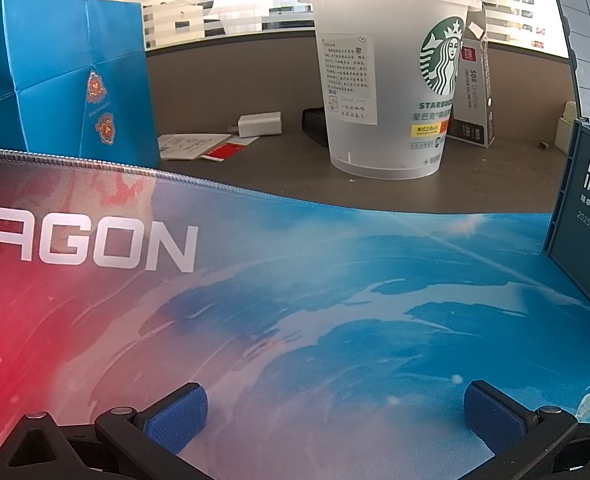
> distance from camera to the blue bag at (46, 79)?
About 181 millimeters from the camera.
> What's the depth to the spot at pixel (89, 101)?
The depth is 254 millimeters.
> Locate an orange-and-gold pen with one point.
I can't answer that: there isn't an orange-and-gold pen in the photo.
> How far is the AGON mat at (284, 296) from me, looking through this camera?
Roughly 209 millimeters from the viewpoint.
> Find the depth of the plastic cup at (389, 84).
Depth: 294 millimeters.
